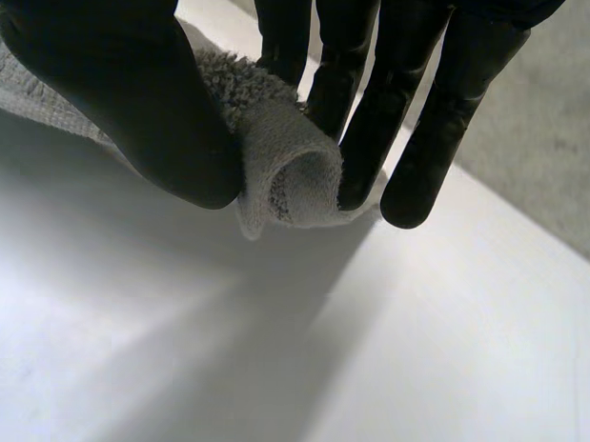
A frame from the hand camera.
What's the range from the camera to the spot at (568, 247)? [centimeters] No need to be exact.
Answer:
56 centimeters
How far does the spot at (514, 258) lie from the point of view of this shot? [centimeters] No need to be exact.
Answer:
50 centimeters
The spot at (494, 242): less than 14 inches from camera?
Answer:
Nope
